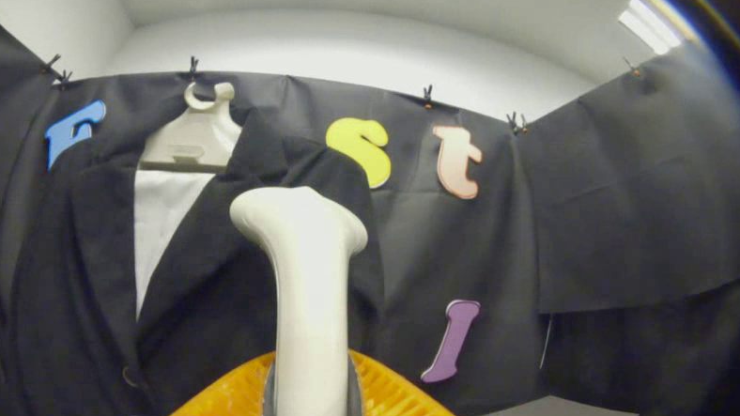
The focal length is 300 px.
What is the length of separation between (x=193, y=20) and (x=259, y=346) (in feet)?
7.90

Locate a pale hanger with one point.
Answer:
[195,138]

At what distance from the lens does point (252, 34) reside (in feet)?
4.97

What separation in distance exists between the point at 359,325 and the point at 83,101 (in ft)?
3.70

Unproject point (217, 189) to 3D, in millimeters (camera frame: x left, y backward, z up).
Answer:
(132, -241, 21)

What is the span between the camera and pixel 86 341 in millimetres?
146

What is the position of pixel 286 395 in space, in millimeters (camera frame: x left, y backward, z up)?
(26, -83, -75)

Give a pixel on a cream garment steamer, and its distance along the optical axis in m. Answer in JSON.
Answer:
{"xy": [309, 339], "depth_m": 0.102}

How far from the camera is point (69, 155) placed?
0.20 metres

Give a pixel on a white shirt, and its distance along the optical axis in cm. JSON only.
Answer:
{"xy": [164, 226], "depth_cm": 22.1}

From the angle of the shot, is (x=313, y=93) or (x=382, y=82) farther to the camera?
(x=382, y=82)

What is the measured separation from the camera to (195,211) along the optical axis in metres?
0.22

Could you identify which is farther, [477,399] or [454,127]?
[454,127]

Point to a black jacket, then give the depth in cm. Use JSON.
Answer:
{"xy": [178, 283], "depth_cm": 19.4}

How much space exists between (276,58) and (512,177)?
4.591ft

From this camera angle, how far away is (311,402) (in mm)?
81

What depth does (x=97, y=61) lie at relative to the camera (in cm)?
103.9

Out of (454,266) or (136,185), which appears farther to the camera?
(454,266)

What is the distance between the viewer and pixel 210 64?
1.37 metres

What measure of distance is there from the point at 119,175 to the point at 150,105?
767 mm

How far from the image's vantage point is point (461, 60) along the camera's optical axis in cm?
180.1
